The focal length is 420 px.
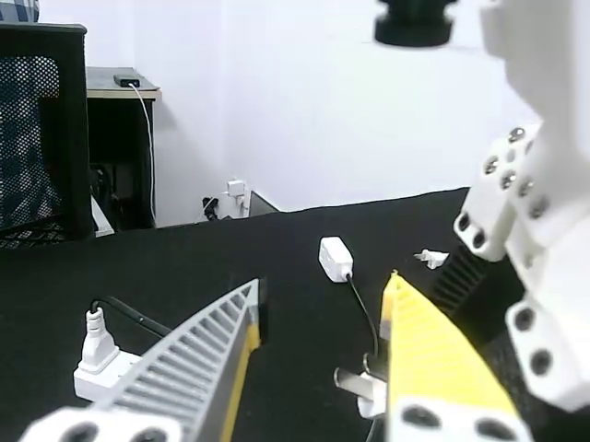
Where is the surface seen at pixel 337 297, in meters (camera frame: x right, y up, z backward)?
(0.049, -0.078, -0.395)

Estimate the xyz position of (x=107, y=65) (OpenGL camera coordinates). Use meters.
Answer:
(-0.569, 0.477, -1.344)

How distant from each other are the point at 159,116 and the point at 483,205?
4.643ft

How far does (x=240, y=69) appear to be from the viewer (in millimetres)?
1334

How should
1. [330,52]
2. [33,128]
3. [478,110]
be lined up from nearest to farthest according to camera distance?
[33,128]
[478,110]
[330,52]

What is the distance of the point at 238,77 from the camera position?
4.431 feet

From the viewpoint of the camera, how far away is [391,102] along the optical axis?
0.889 m

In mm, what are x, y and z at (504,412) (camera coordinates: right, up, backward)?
(39, -35, -74)

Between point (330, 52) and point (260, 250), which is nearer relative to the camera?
point (260, 250)

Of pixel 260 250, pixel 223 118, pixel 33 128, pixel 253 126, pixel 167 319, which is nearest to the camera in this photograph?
pixel 167 319

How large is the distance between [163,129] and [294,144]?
0.522 metres

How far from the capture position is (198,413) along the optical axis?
0.079 meters

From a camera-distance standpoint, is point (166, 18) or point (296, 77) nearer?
point (296, 77)

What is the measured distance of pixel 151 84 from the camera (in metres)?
1.379

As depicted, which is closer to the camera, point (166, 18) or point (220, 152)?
point (166, 18)

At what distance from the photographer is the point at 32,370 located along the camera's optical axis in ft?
0.916

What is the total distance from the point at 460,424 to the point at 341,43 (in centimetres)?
100.3

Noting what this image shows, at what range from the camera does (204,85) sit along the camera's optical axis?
1.411 metres

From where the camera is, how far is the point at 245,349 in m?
0.109

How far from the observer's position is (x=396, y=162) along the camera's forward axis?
0.901m

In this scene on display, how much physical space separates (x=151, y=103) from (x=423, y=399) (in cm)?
136.8

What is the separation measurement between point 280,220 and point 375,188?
47.6 cm

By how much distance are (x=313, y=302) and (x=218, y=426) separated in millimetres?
304
